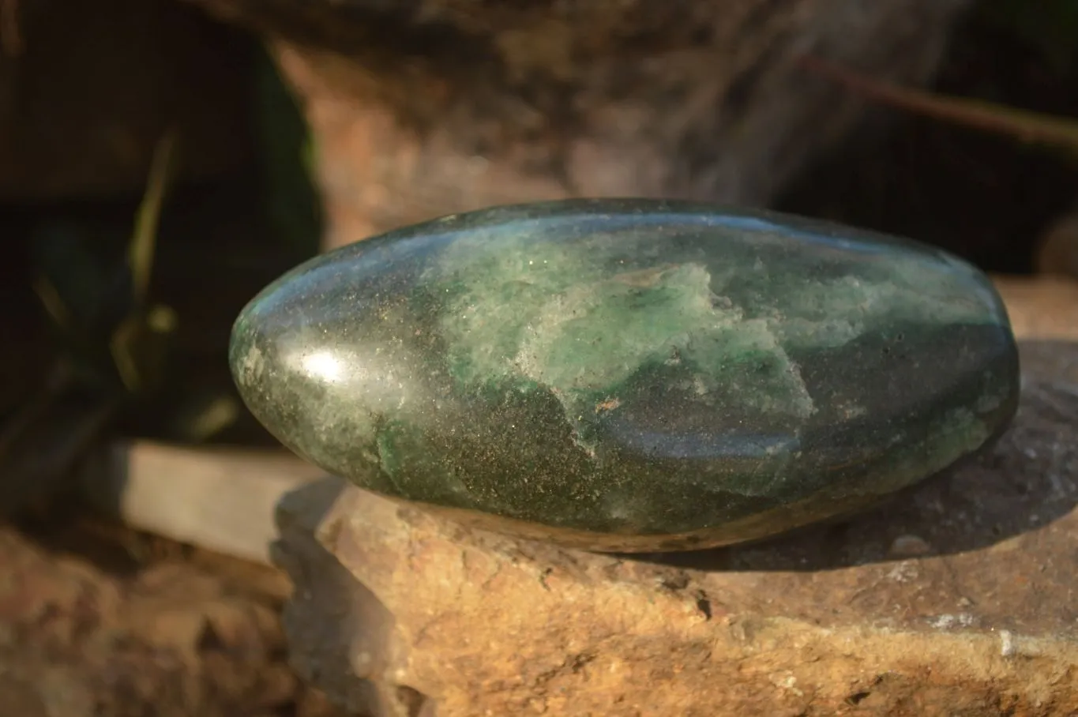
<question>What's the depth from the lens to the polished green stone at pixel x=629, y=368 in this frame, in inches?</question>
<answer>I'd say 9.1 in.</answer>
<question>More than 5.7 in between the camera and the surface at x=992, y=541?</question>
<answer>yes</answer>
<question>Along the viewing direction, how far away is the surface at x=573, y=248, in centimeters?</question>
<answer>I'd say 24.5 cm.</answer>
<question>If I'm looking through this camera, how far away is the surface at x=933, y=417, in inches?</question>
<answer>9.4 in.</answer>
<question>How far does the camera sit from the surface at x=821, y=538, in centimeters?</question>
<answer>25.7 cm or so.</answer>
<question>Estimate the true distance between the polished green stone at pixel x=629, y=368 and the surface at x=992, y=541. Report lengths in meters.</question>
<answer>Close to 0.072 m.</answer>
